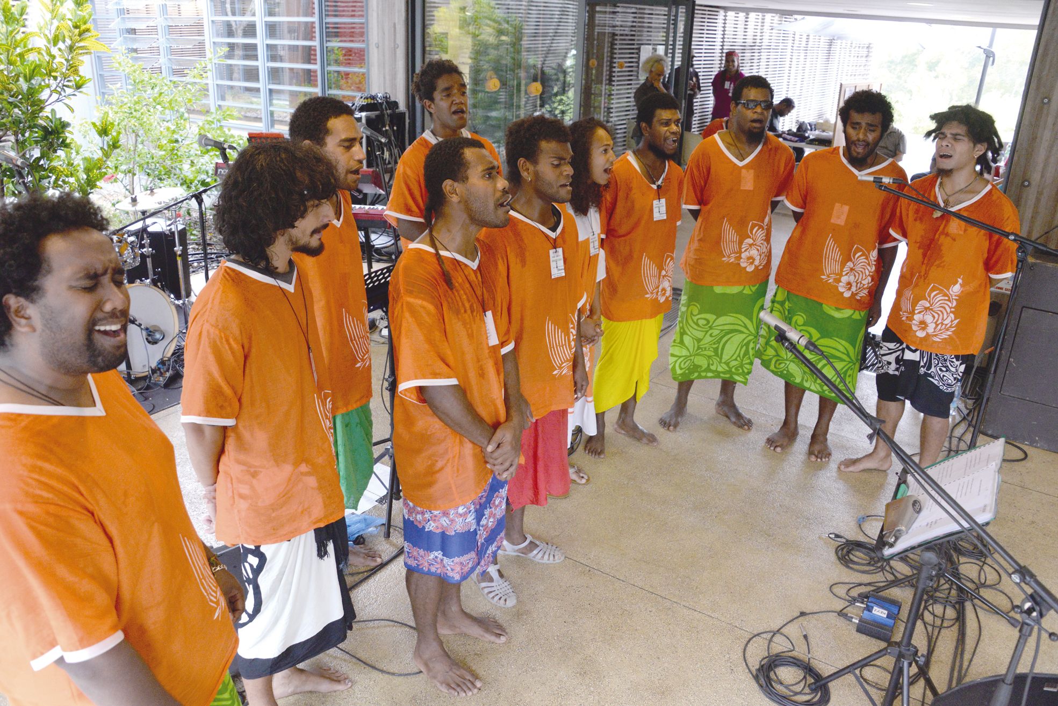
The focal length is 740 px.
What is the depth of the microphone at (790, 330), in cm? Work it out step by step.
Edges: (760, 312), (822, 354)
True size parallel to the image plane ≈ 18.7 cm
Size in pixels = √((822 - 760)² + (354 - 312)²) = 75 px
Depth = focal length · true size / size in pixels = 740 · 18.7 / 75 = 184.5 cm
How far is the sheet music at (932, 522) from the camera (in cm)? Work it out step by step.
Edges: (878, 554), (1004, 440)
True size parallel to the image plane ≈ 40.7 cm
Size in pixels = √((1004 - 878)² + (554 - 440)²) = 170 px
Depth = focal length · true size / size in pixels = 740 · 40.7 / 170 = 177.2 cm
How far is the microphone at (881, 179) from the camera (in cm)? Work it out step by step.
Edges: (857, 177), (904, 181)
True size parallel to the image plane ≈ 16.8 cm
Size in pixels = √((904 - 857)² + (181 - 177)²) = 47 px
Depth = focal length · true size / size in pixels = 740 · 16.8 / 47 = 264.5 cm
